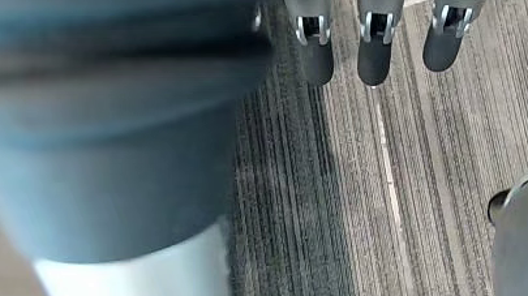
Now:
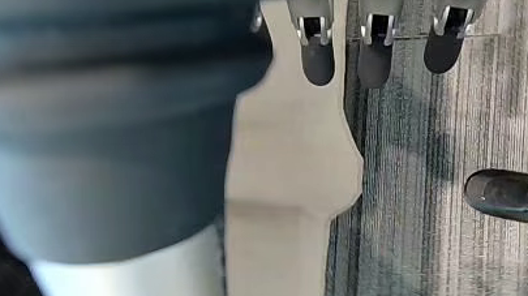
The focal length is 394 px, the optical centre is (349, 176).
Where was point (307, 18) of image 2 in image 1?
on the gripper
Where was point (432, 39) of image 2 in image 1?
on the gripper
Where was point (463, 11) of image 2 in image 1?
on the gripper
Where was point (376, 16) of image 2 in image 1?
on the gripper
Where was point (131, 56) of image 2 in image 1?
on the gripper
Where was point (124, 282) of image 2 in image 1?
on the gripper
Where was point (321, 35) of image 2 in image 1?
on the gripper
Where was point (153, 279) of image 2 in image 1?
on the gripper
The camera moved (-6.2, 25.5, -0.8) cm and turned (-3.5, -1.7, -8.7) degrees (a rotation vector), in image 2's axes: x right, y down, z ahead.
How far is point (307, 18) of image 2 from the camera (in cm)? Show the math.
Same point in image 1: it moves with the camera, so can't triangulate
Estimated depth ≈ 14.1 cm
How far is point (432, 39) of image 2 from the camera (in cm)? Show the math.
Same point in image 1: it moves with the camera, so can't triangulate
Estimated depth ≈ 15.9 cm
